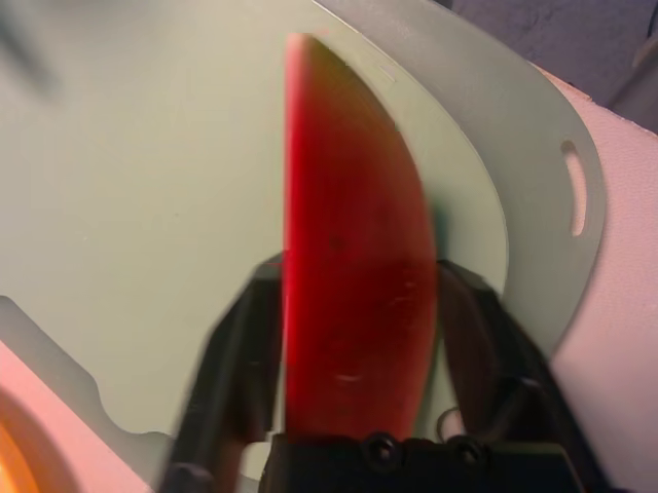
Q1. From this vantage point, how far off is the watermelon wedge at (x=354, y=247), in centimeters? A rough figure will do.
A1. Around 9 centimeters.

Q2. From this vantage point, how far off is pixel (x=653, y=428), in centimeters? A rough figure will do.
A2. Around 12 centimeters.

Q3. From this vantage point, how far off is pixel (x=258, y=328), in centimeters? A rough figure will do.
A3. Around 9 centimeters.

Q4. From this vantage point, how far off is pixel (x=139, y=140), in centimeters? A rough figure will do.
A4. Around 18 centimeters.

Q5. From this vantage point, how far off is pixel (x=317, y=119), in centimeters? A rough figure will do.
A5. Around 8 centimeters.

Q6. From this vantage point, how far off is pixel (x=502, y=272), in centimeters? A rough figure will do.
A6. Around 13 centimeters.

